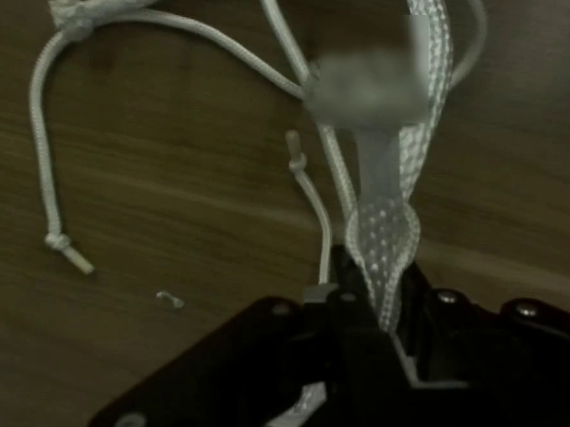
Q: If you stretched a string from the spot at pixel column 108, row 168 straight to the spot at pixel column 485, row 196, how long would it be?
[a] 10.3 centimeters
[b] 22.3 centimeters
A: [b] 22.3 centimeters
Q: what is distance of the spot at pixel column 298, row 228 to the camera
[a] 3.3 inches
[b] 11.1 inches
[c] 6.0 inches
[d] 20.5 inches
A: [b] 11.1 inches
